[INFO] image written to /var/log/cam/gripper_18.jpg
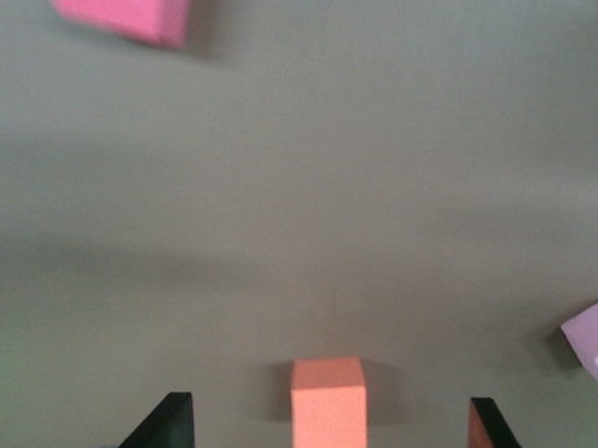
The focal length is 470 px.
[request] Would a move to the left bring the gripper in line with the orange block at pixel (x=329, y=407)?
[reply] yes
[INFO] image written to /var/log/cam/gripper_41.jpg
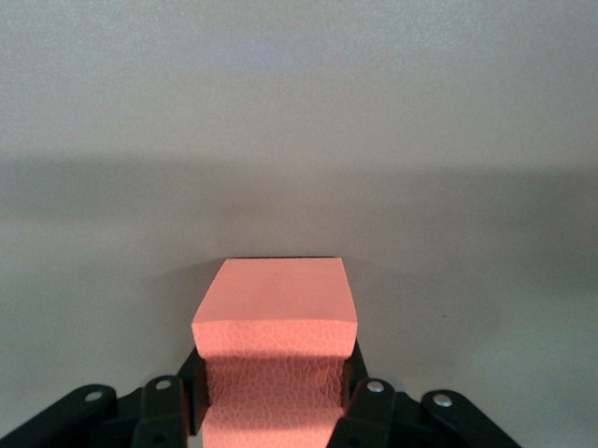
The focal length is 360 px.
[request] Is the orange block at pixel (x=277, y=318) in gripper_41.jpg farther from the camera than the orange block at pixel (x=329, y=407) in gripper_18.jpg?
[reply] no
